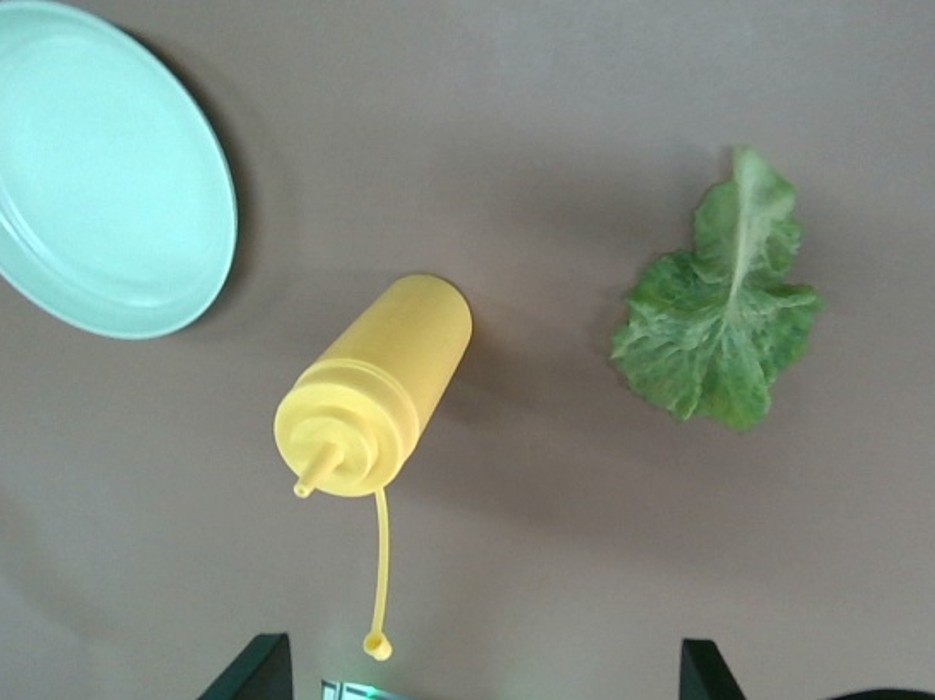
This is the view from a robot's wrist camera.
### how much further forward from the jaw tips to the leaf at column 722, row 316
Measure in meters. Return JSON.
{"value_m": 0.246}

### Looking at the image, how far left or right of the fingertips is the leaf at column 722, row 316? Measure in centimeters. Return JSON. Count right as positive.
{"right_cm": 12.6}

